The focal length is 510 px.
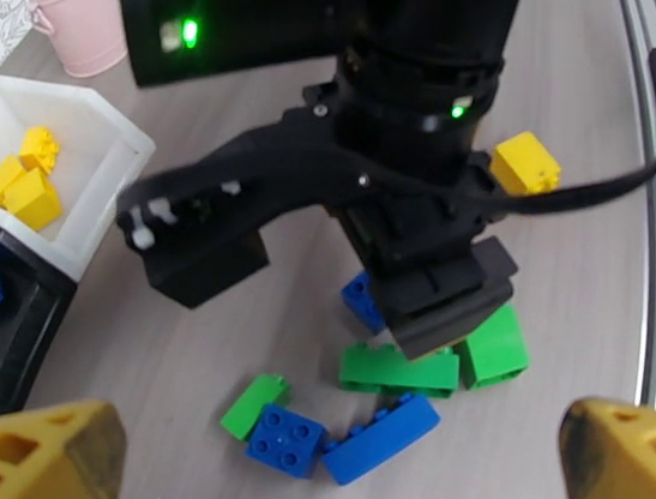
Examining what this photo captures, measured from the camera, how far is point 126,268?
1.121 ft

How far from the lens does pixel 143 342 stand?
31.5 cm

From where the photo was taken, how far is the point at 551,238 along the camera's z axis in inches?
12.66

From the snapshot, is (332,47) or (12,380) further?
(12,380)

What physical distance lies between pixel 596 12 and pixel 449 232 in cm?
42.0

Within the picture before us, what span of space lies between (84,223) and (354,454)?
22.9 cm

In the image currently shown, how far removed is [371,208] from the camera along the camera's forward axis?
184 mm

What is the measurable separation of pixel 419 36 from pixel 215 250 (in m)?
0.099

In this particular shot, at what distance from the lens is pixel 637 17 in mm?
422

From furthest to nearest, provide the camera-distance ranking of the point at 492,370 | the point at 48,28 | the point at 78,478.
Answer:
the point at 48,28
the point at 492,370
the point at 78,478

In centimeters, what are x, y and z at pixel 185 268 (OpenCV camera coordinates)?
(-5.1, 0.7, 17.6)

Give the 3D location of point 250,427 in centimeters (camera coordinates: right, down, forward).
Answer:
(-4.2, 9.7, 25.6)

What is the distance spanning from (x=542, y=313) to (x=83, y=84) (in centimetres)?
46.1

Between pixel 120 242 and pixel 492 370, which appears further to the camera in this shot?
pixel 120 242

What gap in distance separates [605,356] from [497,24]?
24.0 centimetres

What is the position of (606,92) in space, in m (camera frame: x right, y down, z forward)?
(0.247, -0.132, 0.376)

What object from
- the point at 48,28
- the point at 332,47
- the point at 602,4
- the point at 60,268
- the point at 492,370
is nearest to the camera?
the point at 332,47

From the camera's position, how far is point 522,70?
1.292 feet

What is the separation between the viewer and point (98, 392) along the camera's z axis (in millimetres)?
300

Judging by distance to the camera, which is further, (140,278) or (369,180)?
(140,278)

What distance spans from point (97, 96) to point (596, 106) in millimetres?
404

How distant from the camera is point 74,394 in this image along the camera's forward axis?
0.300 metres

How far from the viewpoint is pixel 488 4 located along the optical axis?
0.123 metres
